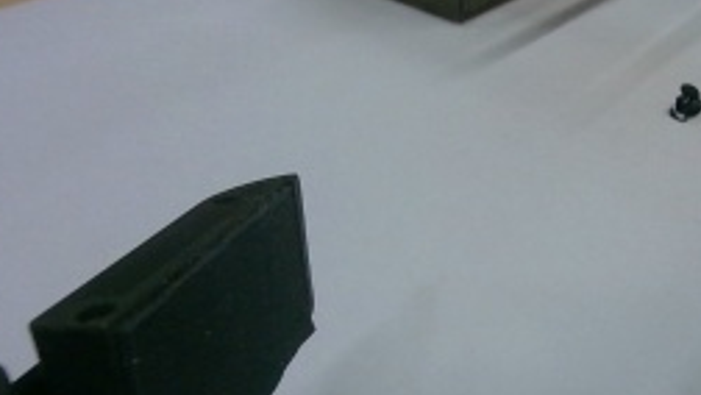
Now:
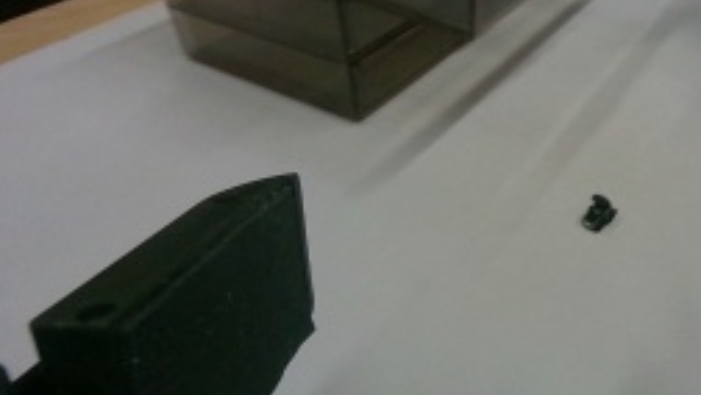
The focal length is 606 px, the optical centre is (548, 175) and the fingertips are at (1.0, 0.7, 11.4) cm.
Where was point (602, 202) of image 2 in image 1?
[691, 91]
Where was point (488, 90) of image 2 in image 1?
[583, 10]
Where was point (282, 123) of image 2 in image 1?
[389, 22]
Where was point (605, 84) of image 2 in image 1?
[699, 14]
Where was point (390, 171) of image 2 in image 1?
[486, 62]
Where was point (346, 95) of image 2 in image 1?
out of view
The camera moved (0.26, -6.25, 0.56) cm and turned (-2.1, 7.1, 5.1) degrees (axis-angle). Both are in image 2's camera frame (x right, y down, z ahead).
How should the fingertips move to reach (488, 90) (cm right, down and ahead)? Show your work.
Match in image 1: (583, 10)
Lens distortion: small
Corrected for the turn = (583, 10) rotated by (2.1, -7.1, -5.1) degrees = (492, -14)
Parallax in y = -14 - 90 = -104 px
Pixels from centre = -14 - 175 = -189 px
Depth = (focal length * move down - pixels from centre * move ahead) / parallax = (606 * (-6.25) - (-189) * 0.56) / (-104) = (-3787.5 - (-105.84)) / (-104) = -3681.66 / (-104) = 35.4 cm
Right of the camera = (x - centre x) * depth / focal length = (488 - 548) * 35.4 / 606 = -3.5 cm
Down from the camera = (y - centre y) * depth / focal length = (90 - 175) * 35.4 / 606 = -5.0 cm
Offset = (right, down, depth) - fingertips = (-3.5, -5.0, 35.4) - (1.0, 0.7, 11.4) = (-4.5, -5.7, 24.0) cm
Between the fingers? no
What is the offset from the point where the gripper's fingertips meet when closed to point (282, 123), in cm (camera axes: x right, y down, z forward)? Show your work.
Match in image 1: (389, 22)
Lens distortion: small
Corrected for the turn = (389, 22) rotated by (2.1, -7.1, -5.1) degrees = (289, 10)
Parallax in y = 10 - 123 = -113 px
Pixels from centre = 10 - 175 = -165 px
Depth = (focal length * move down - pixels from centre * move ahead) / parallax = (606 * (-6.25) - (-165) * 0.56) / (-113) = (-3787.5 - (-92.4)) / (-113) = -3695.1 / (-113) = 32.7 cm
Right of the camera = (x - centre x) * depth / focal length = (282 - 548) * 32.7 / 606 = -14.4 cm
Down from the camera = (y - centre y) * depth / focal length = (123 - 175) * 32.7 / 606 = -2.8 cm
Offset = (right, down, depth) - fingertips = (-14.4, -2.8, 32.7) - (1.0, 0.7, 11.4) = (-15.4, -3.5, 21.3) cm
Between the fingers? no
